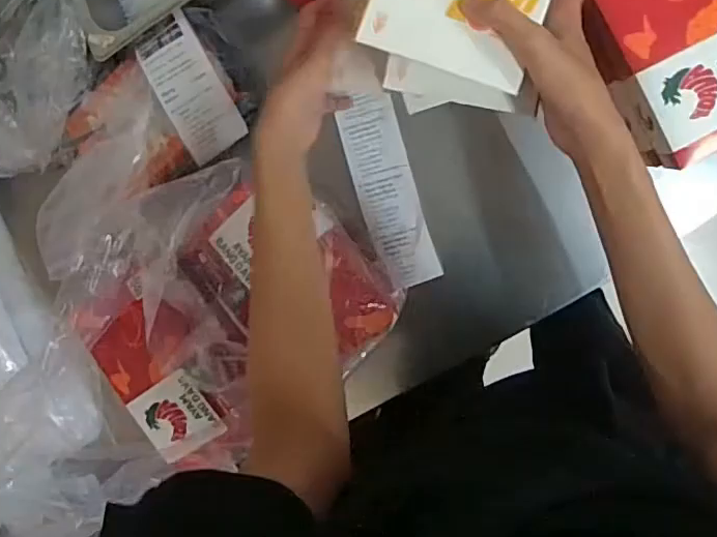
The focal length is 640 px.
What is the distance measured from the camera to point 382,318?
1.796 feet

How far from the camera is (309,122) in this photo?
45.2 cm

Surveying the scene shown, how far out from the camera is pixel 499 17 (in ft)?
1.160

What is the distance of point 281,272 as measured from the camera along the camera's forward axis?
423 millimetres

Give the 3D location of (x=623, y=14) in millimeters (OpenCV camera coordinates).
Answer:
(189, -182, 407)

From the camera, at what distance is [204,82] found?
523 mm

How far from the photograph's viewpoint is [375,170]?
1.903ft

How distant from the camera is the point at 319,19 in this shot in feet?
1.589

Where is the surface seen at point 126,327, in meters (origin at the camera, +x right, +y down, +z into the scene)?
(-0.199, 0.056, 0.525)

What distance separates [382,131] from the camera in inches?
22.57

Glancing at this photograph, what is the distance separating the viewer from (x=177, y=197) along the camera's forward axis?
0.493m
